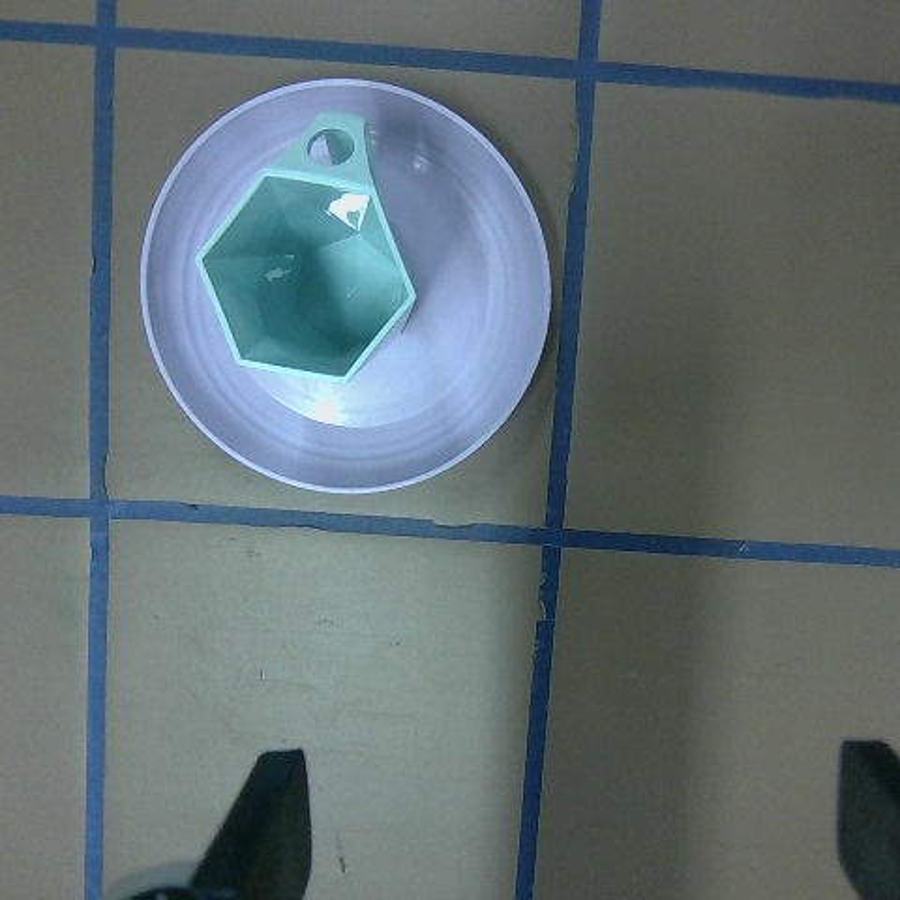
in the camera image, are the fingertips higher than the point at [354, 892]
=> Yep
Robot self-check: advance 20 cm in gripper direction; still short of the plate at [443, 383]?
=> Yep
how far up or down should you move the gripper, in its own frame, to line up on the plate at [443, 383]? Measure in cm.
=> 6 cm up
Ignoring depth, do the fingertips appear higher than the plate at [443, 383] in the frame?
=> Nope
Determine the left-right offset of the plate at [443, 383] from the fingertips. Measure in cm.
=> 4 cm left
